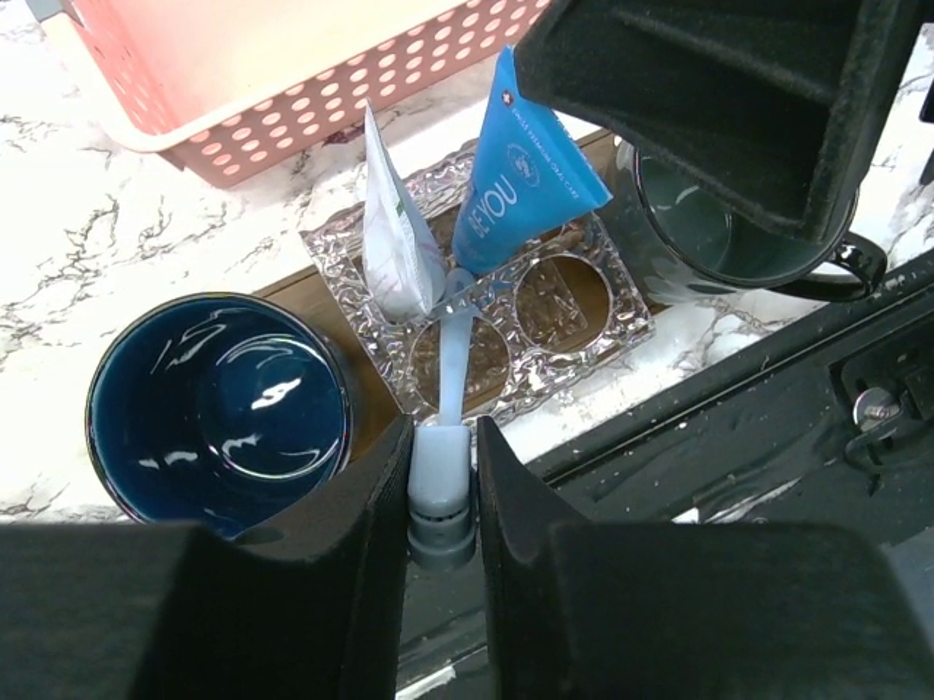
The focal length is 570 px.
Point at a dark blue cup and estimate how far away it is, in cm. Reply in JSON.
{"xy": [222, 400], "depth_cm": 26.7}
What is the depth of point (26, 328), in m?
0.295
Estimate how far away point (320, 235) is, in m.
0.207
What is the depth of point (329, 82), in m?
0.243
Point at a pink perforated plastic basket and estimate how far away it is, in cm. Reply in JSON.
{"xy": [222, 88], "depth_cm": 30.5}
